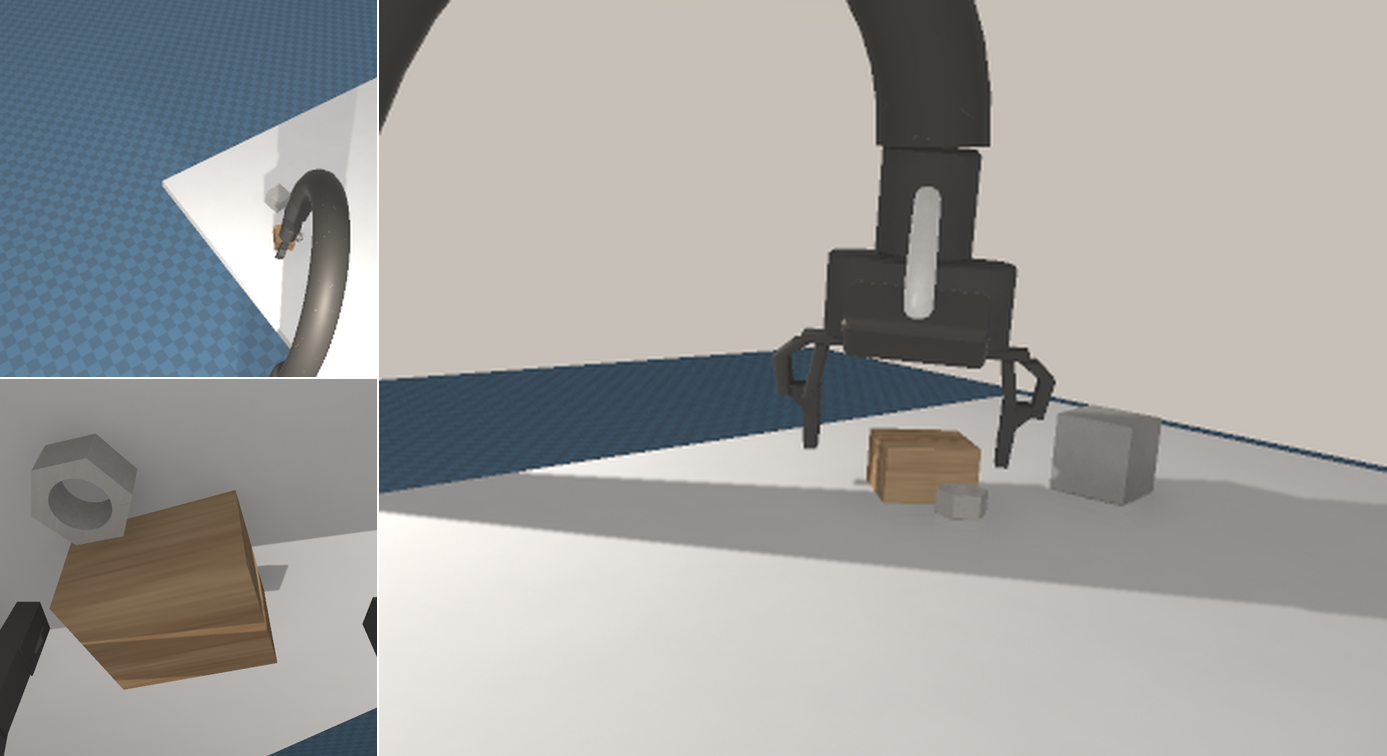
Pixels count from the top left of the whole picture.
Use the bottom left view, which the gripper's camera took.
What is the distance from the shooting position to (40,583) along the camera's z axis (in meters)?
0.148

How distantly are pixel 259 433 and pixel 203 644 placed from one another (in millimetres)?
64

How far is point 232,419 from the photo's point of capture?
10.3 cm

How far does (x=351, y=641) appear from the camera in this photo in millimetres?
175

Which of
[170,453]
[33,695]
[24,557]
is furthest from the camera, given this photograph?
[33,695]

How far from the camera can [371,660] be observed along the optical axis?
0.185 meters

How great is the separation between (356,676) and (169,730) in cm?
11.7

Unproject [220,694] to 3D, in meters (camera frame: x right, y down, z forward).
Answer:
(0.017, 0.068, 0.209)

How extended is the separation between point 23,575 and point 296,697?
15.4 cm

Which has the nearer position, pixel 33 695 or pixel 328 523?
pixel 328 523

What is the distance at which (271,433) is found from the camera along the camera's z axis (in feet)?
0.346

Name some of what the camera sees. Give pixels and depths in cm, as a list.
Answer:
- block (169, 595): 10.4 cm
- nut (72, 509): 11.6 cm

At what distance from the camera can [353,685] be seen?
203 millimetres

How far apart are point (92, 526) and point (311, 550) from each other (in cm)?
7.5

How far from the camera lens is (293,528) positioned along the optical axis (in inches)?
5.06

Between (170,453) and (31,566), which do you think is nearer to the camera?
(170,453)

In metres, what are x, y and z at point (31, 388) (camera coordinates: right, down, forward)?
(-0.039, -0.045, 0.098)

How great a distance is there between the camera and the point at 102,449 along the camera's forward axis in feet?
0.341
